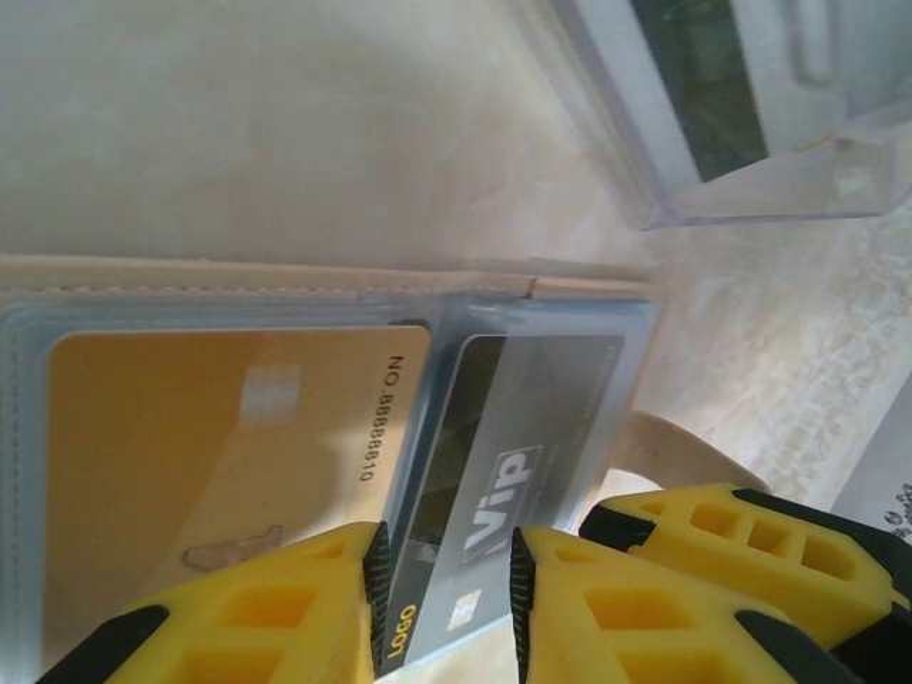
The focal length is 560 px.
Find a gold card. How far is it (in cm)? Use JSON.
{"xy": [204, 449], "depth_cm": 8.5}
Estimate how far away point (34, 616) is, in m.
0.079
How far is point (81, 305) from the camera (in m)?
0.069
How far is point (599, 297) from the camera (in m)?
0.139
